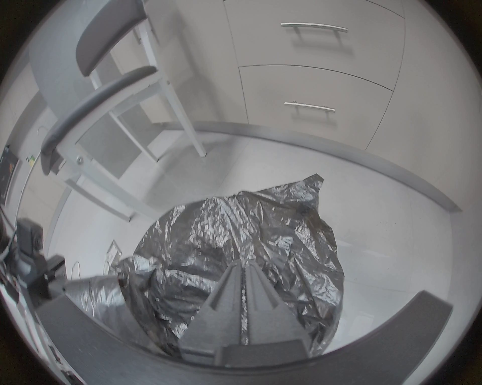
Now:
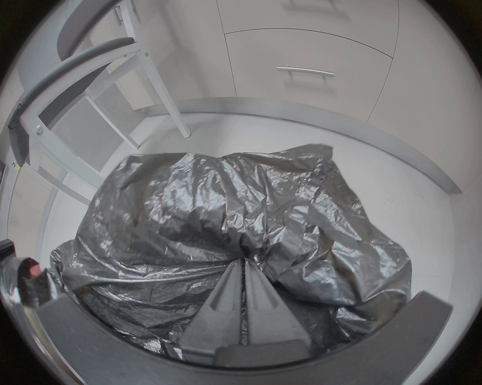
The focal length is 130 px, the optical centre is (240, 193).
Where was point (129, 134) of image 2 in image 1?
[148, 145]
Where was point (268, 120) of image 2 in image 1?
[277, 144]
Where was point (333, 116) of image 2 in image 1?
[335, 143]
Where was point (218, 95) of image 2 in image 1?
[232, 120]
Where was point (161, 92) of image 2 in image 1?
[182, 118]
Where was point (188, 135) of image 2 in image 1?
[204, 155]
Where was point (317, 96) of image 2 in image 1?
[320, 127]
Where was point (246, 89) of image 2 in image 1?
[257, 118]
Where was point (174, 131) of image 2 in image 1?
[191, 148]
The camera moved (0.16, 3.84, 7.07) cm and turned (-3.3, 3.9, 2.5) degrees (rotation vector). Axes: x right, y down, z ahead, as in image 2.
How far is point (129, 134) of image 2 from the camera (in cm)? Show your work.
In image 1: (148, 145)
Lens distortion: too large to triangulate
Depth ≈ 70.3 cm
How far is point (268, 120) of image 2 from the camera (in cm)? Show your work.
In image 1: (277, 144)
Lens distortion: too large to triangulate
Depth ≈ 49.3 cm
